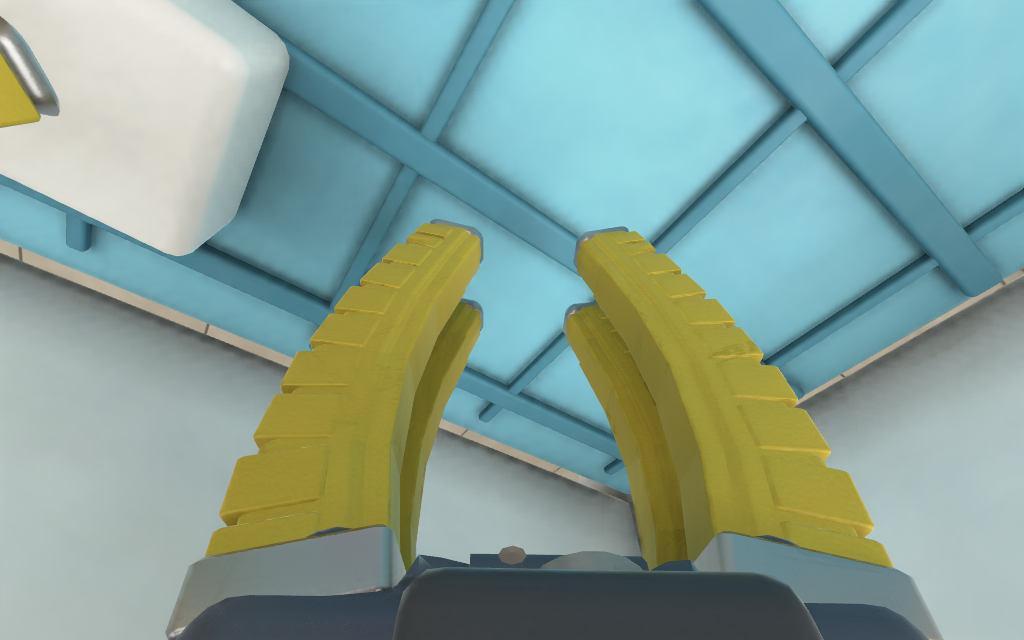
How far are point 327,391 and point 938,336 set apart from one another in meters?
0.349

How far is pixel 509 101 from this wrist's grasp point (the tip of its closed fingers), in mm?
81

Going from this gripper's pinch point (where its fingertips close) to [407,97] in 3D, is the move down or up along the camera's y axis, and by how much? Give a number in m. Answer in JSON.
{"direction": "up", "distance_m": 0.079}

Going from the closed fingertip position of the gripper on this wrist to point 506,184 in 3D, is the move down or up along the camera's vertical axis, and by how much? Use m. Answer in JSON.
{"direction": "up", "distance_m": 0.051}

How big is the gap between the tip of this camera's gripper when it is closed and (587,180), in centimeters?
7.3

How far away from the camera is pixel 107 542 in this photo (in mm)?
176

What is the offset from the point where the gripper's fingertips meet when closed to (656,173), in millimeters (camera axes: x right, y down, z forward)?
(60, -55, 39)

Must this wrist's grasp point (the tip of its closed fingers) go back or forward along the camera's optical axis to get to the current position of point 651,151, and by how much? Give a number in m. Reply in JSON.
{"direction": "forward", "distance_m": 0.033}

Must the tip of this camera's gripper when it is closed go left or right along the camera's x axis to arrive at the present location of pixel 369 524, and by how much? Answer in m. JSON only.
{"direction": "left", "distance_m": 0.026}

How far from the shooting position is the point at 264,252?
211 mm

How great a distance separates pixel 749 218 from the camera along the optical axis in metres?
0.199

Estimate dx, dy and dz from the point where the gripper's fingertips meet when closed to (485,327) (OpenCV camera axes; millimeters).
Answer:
(-21, 16, 96)

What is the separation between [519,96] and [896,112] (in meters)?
0.157

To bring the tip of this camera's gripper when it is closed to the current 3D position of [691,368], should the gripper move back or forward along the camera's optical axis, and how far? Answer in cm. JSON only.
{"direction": "back", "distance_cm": 5.9}

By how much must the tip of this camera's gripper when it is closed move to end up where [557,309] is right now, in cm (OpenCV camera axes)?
(2.1, 0.6, 8.7)

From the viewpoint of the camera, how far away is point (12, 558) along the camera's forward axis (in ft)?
0.521

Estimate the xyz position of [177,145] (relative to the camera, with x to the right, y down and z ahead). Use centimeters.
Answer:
(-11.0, -5.8, 13.5)

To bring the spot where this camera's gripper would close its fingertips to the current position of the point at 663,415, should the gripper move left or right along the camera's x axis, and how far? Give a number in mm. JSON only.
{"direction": "right", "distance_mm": 28}

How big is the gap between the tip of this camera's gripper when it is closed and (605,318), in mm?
31

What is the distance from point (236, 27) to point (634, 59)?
5.45 inches
